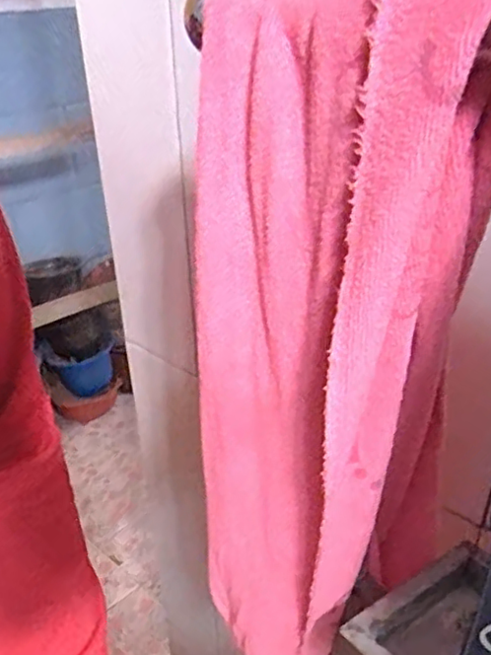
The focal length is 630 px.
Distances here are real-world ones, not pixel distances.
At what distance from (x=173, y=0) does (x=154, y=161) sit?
0.097 metres

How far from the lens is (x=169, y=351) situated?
0.538 m

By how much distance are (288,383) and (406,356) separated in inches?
1.99

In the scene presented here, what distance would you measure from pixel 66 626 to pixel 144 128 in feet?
1.081

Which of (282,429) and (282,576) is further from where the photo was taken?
(282,576)

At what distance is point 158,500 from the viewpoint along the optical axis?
0.669m

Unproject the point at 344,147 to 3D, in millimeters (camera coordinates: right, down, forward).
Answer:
(29, -52, 202)

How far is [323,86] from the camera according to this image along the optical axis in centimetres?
20.9

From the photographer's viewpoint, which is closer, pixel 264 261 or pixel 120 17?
pixel 264 261

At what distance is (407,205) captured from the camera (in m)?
0.188

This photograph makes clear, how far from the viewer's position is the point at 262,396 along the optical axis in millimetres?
272

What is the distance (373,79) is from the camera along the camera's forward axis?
0.187 metres

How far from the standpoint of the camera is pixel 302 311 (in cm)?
23.9

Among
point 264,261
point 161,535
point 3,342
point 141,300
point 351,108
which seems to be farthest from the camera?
point 161,535

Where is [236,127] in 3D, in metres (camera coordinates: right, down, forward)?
(-0.004, -0.070, 0.243)

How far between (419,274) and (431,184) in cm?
3.1

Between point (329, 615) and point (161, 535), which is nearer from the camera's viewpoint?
point (329, 615)

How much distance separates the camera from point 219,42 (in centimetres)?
24.2

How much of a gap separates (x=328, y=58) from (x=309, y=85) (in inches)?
0.52

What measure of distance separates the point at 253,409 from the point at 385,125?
0.136 meters

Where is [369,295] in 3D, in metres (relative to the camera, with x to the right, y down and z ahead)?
(0.037, -0.009, 0.197)

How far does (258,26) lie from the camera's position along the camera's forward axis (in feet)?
0.748

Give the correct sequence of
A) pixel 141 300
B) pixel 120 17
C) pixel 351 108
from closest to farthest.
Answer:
pixel 351 108
pixel 120 17
pixel 141 300
